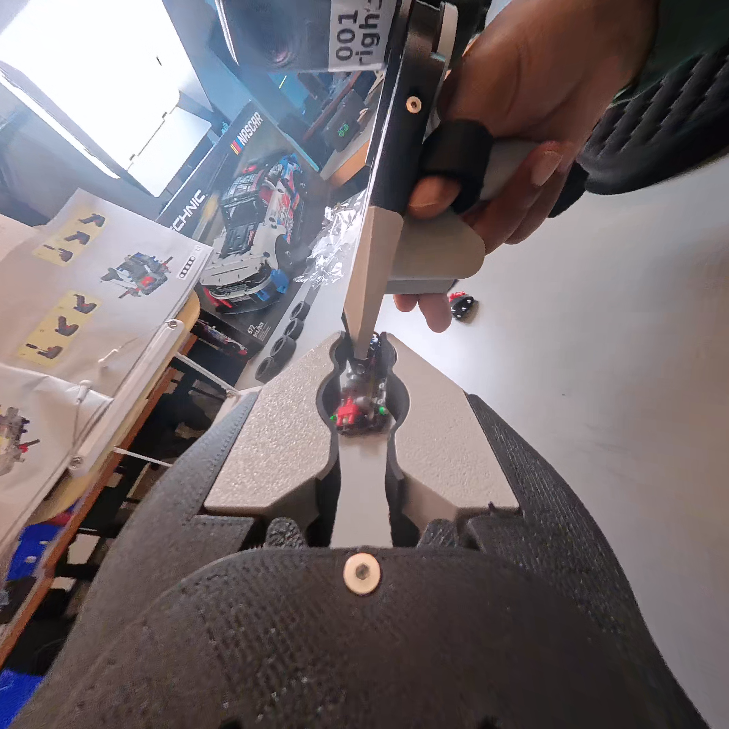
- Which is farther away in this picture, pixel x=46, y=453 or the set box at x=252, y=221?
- The set box at x=252, y=221
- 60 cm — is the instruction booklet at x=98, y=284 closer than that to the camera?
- Yes
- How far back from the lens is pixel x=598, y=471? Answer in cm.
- Approximately 15.0 cm
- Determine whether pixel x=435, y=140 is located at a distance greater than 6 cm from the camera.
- Yes
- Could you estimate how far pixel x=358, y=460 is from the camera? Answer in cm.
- Approximately 27.0 cm
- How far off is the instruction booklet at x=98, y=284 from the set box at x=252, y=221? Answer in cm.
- Approximately 28.5 cm
